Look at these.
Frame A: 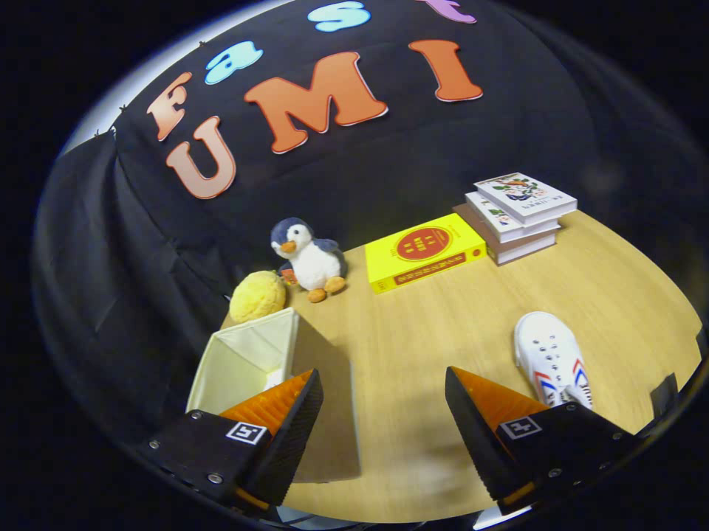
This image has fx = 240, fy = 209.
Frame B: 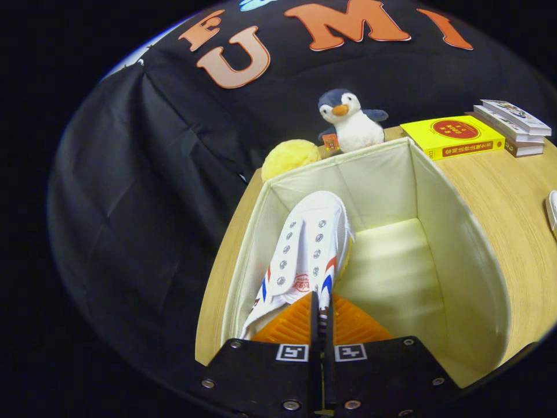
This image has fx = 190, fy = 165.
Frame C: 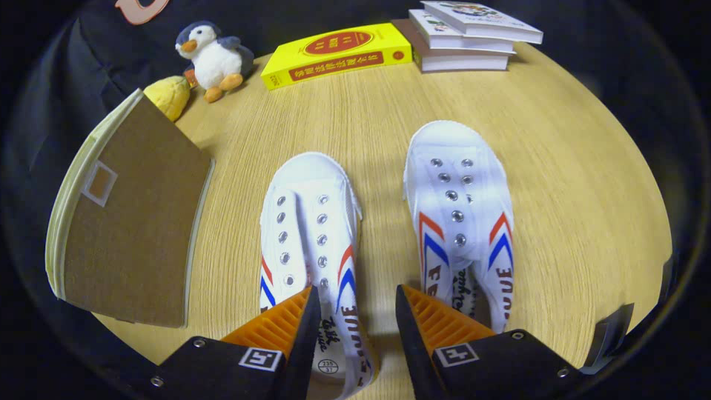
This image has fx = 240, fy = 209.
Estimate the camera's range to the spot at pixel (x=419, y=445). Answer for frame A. Looking through the camera, the spot at pixel (x=419, y=445) is about 223 mm away.
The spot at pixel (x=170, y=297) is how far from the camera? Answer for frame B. In camera coordinates, the spot at pixel (x=170, y=297) has a depth of 660 mm.
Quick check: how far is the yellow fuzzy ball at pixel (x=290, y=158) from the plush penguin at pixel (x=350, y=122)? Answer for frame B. The real-world distance between the yellow fuzzy ball at pixel (x=290, y=158) and the plush penguin at pixel (x=350, y=122) is approximately 179 mm.
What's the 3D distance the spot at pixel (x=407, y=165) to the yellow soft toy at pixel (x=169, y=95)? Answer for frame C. The segment joining the spot at pixel (x=407, y=165) and the yellow soft toy at pixel (x=169, y=95) has a length of 562 mm.
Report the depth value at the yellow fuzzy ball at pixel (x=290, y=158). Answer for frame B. Seen from the camera, the yellow fuzzy ball at pixel (x=290, y=158) lies at a depth of 441 mm.
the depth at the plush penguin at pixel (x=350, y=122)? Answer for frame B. Relative to the camera, the plush penguin at pixel (x=350, y=122) sits at a depth of 394 mm.
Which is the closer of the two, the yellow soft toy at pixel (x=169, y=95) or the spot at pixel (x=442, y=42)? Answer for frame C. Looking at the yellow soft toy at pixel (x=169, y=95) and the spot at pixel (x=442, y=42), what sits nearer the lens is the spot at pixel (x=442, y=42).
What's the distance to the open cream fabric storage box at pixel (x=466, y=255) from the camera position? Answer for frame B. The picture puts the open cream fabric storage box at pixel (x=466, y=255) at a depth of 89 mm.
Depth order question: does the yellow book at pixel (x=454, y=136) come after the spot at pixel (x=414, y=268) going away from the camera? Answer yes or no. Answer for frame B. Yes
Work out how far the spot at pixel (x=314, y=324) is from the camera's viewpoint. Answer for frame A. By my estimate, the spot at pixel (x=314, y=324) is 546 mm from the camera.
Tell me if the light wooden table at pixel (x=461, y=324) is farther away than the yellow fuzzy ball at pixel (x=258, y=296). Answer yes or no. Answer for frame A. No
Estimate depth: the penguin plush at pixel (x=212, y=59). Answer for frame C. The depth of the penguin plush at pixel (x=212, y=59) is 362 mm.
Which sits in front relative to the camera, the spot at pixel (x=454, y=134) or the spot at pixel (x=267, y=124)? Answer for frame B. Between the spot at pixel (x=454, y=134) and the spot at pixel (x=267, y=124), the lens is nearest to the spot at pixel (x=454, y=134).
